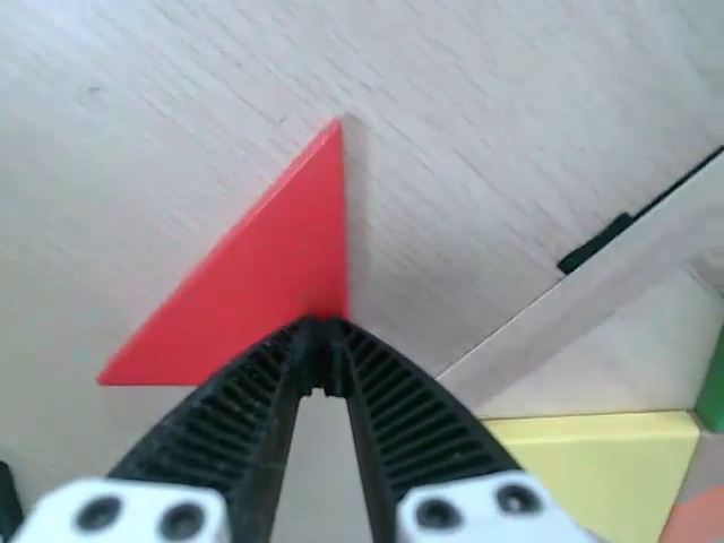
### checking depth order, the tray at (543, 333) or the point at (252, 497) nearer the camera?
point at (252, 497)

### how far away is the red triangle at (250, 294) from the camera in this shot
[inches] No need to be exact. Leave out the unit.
5

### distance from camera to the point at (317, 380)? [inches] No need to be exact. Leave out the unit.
5

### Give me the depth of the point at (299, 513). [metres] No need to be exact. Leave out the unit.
0.18

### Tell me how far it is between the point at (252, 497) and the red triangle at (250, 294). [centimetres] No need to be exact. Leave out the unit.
5

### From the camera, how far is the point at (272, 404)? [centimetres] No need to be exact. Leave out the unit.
10

